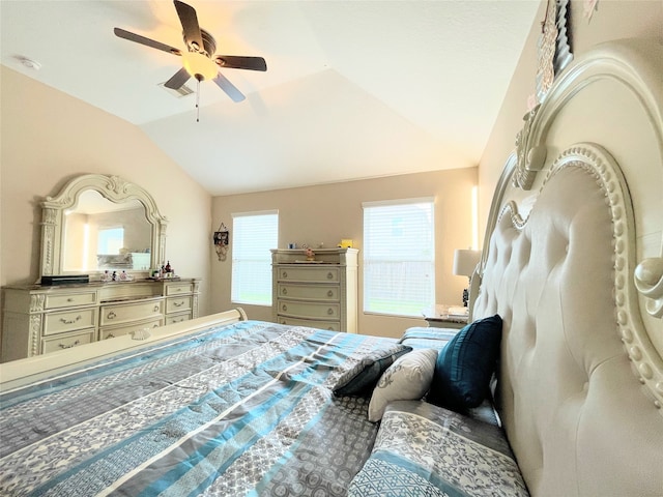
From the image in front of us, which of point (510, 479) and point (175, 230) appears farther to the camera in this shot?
point (175, 230)

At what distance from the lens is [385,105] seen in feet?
8.93

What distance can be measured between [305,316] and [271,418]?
2531 millimetres

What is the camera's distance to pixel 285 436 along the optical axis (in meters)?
0.92

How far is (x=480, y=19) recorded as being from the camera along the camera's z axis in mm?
1370

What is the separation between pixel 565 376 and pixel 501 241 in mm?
845

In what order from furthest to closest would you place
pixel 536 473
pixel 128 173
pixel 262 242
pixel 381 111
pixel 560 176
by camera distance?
pixel 262 242, pixel 128 173, pixel 381 111, pixel 560 176, pixel 536 473

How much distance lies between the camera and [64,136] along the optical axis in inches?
119

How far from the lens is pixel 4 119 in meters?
2.61

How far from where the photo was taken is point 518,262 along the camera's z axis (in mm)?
1001

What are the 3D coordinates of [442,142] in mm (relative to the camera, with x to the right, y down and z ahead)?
(1224, -1167, 2969)

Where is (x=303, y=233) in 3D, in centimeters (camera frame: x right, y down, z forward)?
(-44, -23, 412)

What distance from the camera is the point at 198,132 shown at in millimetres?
3561

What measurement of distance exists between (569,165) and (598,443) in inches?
25.7

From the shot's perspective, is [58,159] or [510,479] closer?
[510,479]

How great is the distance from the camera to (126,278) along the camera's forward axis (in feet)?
11.5

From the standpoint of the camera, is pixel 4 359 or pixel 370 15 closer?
pixel 370 15

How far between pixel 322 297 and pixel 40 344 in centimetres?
278

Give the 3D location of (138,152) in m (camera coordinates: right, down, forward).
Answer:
(-2.66, -1.32, 3.71)

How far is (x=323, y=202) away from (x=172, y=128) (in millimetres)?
2238

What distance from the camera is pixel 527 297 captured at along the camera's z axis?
84 centimetres

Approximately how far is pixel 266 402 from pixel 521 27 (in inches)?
84.2

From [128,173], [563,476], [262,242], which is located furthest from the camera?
[262,242]
